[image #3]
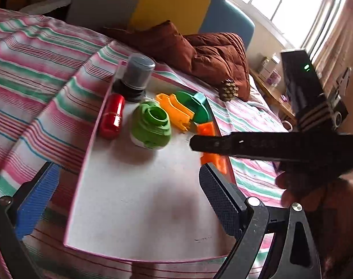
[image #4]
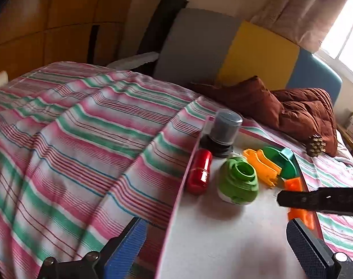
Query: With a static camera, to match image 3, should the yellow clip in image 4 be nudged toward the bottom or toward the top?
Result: toward the top
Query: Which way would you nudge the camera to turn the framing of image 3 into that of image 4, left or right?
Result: left
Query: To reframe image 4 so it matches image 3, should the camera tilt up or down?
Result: down
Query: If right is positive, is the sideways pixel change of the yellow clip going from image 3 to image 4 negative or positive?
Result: positive
